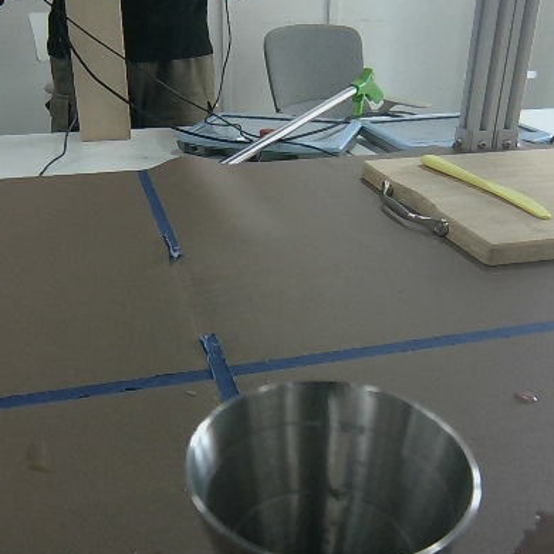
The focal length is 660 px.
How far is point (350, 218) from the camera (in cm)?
56.3
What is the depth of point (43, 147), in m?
1.203
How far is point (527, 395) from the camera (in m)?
0.331
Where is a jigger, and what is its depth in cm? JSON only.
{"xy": [333, 489], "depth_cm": 19.8}
